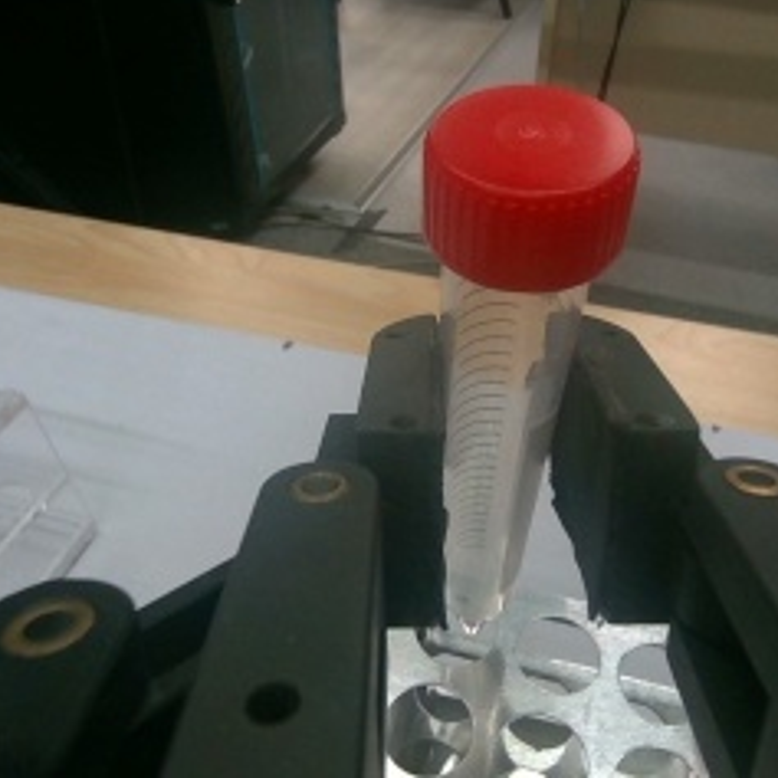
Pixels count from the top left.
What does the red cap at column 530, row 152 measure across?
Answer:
18 millimetres
